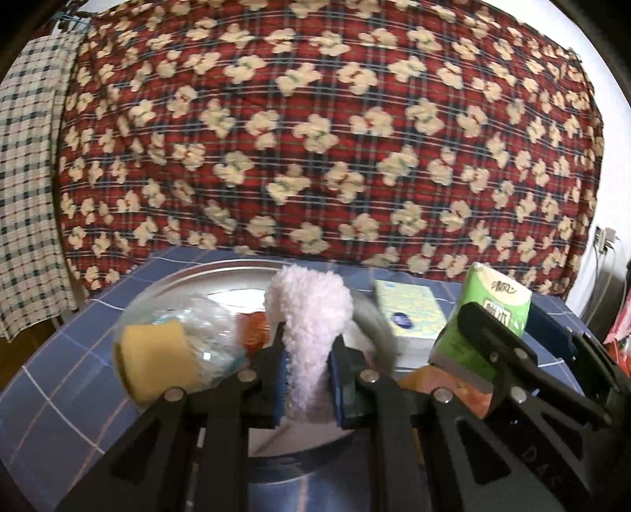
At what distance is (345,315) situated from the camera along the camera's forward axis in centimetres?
10.5

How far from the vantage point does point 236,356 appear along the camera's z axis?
216 millimetres

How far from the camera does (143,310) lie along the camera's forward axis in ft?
0.722

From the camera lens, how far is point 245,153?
399mm

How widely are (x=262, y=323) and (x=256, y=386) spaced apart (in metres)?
0.182

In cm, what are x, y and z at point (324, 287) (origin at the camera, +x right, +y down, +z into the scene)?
(0.7, 0.8, 11.2)

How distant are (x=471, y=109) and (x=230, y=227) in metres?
0.565

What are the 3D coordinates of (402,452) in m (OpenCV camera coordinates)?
(0.022, 0.044, 0.042)

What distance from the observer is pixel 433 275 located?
50.7 cm

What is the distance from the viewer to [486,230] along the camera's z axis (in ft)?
1.463

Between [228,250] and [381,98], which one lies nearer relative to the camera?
[381,98]

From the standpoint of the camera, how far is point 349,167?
400 millimetres

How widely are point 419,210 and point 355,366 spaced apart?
429mm

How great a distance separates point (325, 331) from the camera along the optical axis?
0.325ft

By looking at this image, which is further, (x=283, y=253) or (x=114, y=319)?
(x=283, y=253)

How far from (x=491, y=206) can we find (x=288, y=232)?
0.458m

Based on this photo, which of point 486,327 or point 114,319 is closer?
point 486,327
